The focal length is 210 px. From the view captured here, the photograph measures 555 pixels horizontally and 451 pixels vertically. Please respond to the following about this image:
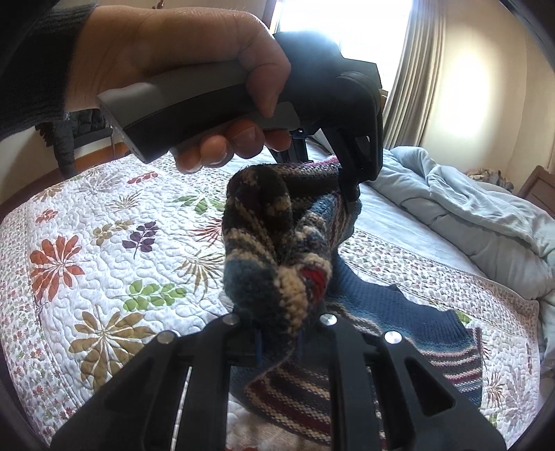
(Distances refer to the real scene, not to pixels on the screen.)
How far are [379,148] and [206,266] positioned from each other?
29.2cm

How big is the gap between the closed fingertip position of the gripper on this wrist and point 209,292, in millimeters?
189

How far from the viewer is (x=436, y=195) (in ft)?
1.936

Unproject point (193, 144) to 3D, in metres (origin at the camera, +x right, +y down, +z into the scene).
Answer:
(-0.038, -0.037, 0.083)

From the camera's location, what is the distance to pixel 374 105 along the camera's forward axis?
10.5 cm

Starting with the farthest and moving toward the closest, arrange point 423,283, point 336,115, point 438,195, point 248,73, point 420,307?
point 438,195 > point 423,283 > point 420,307 > point 336,115 > point 248,73

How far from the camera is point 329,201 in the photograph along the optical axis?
0.495 ft

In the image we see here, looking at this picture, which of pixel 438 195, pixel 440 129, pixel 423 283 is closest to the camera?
pixel 423 283

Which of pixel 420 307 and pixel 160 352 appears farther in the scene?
pixel 420 307

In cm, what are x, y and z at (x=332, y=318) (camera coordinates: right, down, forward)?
(2.2, 3.7, 7.8)

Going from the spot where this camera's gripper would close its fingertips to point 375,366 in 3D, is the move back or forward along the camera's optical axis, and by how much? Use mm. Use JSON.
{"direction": "back", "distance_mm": 70}

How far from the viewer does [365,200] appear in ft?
2.301

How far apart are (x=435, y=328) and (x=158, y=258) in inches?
18.67

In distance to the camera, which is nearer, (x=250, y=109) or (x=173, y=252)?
(x=250, y=109)

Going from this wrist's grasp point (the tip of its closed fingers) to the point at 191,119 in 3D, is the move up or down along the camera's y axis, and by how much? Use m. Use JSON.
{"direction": "up", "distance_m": 0.082}

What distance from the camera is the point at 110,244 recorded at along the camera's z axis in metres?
0.296

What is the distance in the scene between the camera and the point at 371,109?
107mm

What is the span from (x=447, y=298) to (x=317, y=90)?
0.476 metres

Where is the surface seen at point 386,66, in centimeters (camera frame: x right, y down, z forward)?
(93.3, -140.5, 127.8)

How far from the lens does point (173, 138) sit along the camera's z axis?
2.88 inches

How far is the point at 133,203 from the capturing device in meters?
0.409

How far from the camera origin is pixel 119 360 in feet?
0.520

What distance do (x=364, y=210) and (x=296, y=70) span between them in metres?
0.603

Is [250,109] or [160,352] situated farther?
[250,109]

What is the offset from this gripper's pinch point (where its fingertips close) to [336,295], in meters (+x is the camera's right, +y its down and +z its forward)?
(0.084, 0.064, 0.168)

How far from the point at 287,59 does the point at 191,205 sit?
423mm
